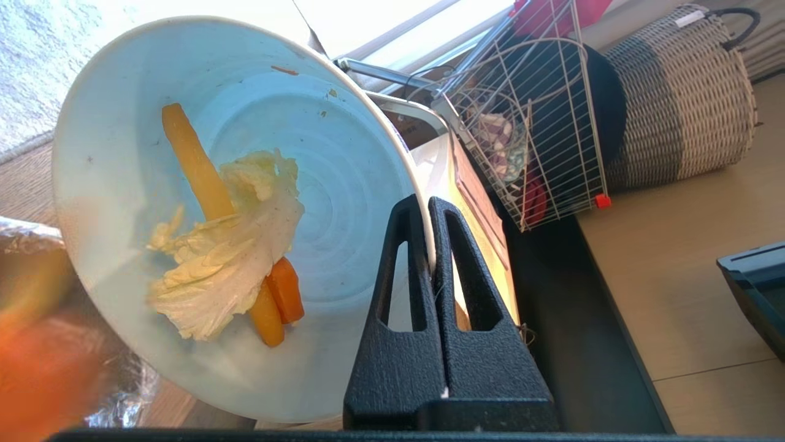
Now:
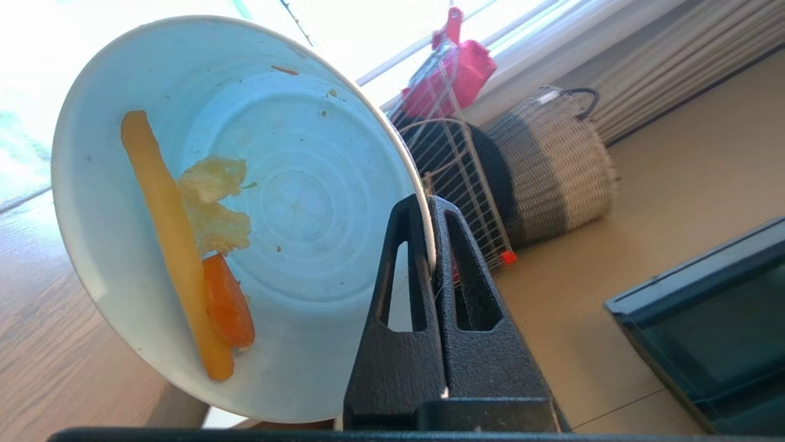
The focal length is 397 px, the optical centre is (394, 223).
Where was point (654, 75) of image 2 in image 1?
out of view
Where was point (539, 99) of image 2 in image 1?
[676, 22]
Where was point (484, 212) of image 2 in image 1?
[585, 150]
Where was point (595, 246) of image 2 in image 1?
[709, 199]
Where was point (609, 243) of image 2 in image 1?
[729, 197]
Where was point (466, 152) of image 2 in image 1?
[578, 79]
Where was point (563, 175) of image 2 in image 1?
[687, 115]
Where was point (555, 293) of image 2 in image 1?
[652, 244]
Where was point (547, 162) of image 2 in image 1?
[671, 98]
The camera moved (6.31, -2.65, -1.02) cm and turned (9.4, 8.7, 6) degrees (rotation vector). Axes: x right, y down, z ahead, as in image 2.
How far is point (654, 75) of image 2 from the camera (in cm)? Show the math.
Same point in image 1: out of view, so can't triangulate
Estimated depth ≈ 116.9 cm
